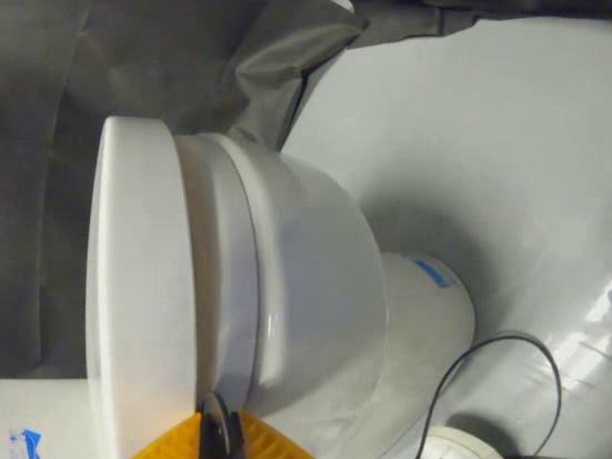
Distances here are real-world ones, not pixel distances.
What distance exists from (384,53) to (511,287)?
2.077ft

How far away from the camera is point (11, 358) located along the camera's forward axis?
74.9cm

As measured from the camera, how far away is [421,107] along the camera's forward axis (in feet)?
2.02

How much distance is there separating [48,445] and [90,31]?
3.162ft

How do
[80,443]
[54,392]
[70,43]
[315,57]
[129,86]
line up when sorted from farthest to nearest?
[315,57] > [129,86] > [70,43] > [54,392] > [80,443]

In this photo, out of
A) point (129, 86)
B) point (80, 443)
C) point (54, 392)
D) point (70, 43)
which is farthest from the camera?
point (129, 86)

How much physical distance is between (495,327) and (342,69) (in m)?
0.79

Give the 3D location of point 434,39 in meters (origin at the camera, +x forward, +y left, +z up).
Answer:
(0.589, -0.289, 0.446)

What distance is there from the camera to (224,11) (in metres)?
0.76

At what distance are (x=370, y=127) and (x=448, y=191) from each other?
276 millimetres

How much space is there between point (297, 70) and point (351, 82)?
0.18m

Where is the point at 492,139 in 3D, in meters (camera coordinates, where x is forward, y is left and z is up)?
(0.479, -0.295, 0.164)

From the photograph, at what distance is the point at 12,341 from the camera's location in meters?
0.74

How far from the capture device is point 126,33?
2.162ft

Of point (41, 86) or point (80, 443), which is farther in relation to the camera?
point (41, 86)

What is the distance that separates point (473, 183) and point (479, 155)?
5.4cm

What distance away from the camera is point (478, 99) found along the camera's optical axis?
0.51 m

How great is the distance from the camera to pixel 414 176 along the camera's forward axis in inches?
23.89

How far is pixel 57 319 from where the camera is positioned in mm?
837

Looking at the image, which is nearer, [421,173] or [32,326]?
[421,173]

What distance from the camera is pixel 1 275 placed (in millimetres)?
686

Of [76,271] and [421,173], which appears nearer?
[421,173]

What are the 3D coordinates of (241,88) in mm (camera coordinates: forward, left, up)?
(944, 160, 469)
